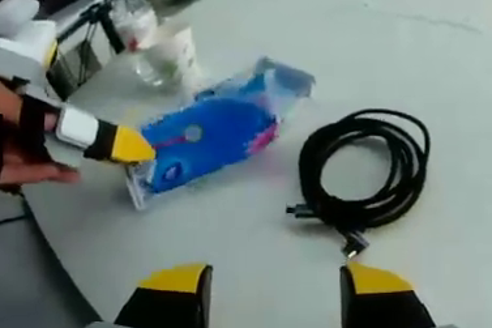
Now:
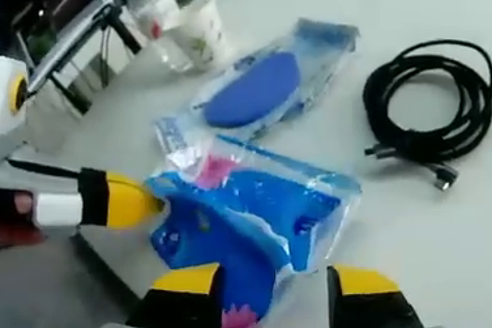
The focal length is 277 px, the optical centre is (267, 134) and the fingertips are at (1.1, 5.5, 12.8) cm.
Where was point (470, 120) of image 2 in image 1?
[396, 194]
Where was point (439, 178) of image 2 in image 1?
[348, 246]
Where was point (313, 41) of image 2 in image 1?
[270, 82]
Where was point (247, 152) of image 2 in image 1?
[184, 189]
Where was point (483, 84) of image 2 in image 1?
[420, 158]
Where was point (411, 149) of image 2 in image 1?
[329, 215]
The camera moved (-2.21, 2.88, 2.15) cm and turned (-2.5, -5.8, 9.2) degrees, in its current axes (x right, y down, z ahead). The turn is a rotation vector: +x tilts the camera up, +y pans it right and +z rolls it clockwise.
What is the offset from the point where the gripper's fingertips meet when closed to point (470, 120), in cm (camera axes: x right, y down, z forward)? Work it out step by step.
In image 1: (396, 194)
Lens distortion: too large to triangulate
Depth ≈ 15.2 cm
Right of the camera ≈ 13.8 cm
Down from the camera ≈ -0.9 cm
From the fingertips = (right, down, depth) - fingertips = (13.8, -0.9, 15.2) - (1.1, 5.5, 12.8) = (12.7, -6.4, 2.4) cm
Is that point where the fingertips would close? no
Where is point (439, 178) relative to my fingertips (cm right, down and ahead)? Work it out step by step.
In image 1: (348, 246)
Lens distortion: too large to triangulate
Depth ≈ 14.1 cm
Right of the camera ≈ 10.2 cm
Down from the camera ≈ 2.6 cm
From the fingertips = (right, down, depth) - fingertips = (10.2, 2.6, 14.1) - (1.1, 5.5, 12.8) = (9.1, -2.9, 1.3) cm
Is that point where the fingertips would close? no
